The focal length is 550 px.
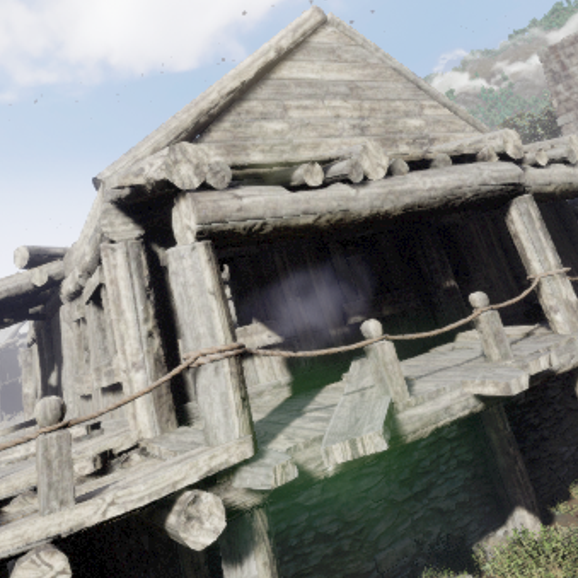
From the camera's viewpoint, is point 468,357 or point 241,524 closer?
point 241,524

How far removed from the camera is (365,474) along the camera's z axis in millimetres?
7319

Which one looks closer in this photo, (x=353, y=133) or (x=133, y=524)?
(x=133, y=524)

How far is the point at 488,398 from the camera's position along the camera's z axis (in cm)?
549

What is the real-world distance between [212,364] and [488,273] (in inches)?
266

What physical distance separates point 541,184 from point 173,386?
17.9 feet

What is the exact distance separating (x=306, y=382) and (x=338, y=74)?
5.38 metres

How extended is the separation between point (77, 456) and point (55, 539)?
228cm

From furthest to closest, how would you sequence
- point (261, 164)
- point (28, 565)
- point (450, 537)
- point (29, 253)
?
point (29, 253)
point (450, 537)
point (261, 164)
point (28, 565)

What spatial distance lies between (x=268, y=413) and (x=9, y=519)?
2.54 m

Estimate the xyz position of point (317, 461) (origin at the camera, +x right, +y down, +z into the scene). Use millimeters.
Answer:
(229, 1327, 4514)

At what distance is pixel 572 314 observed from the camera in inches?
261

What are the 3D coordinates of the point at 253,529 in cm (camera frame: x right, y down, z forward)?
(-26, 172, 424)

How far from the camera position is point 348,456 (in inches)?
162

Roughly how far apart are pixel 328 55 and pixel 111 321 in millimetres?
5791

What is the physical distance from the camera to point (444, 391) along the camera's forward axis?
5.31 meters

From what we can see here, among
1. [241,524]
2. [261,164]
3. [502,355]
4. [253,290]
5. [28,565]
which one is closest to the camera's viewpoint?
[28,565]

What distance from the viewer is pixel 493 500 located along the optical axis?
8.25m

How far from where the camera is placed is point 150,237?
22.5ft

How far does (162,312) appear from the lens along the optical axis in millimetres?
6732

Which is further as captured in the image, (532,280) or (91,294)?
(91,294)

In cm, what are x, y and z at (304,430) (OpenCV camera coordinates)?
(13, 120, 493)

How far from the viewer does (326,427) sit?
4848mm
